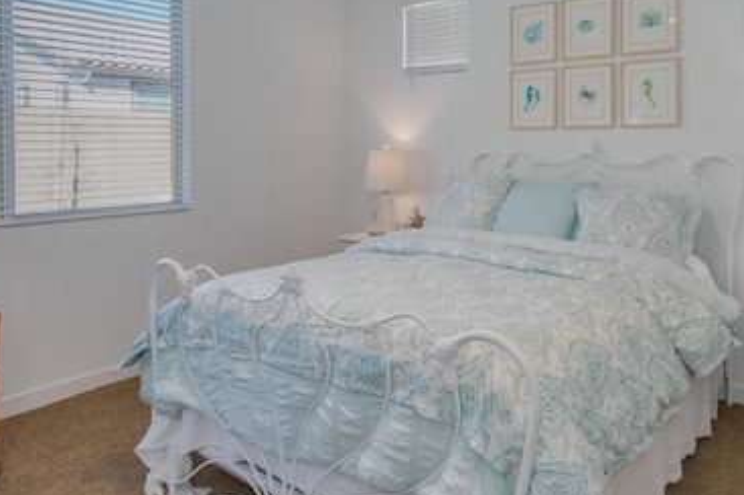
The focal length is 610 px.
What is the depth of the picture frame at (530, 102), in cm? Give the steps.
Endpoints: (533, 68), (533, 130)
True size: about 36.8 cm
Size in the image = 130 - 68 = 62 px
Depth = focal length * true size / size in the image = 610 * 36.8 / 62 = 362.1 cm
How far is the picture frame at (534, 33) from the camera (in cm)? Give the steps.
Endpoints: (534, 3), (534, 64)
True size: about 36.5 cm
Size in the image = 64 - 3 = 61 px
Depth = focal length * true size / size in the image = 610 * 36.5 / 61 = 365.0 cm
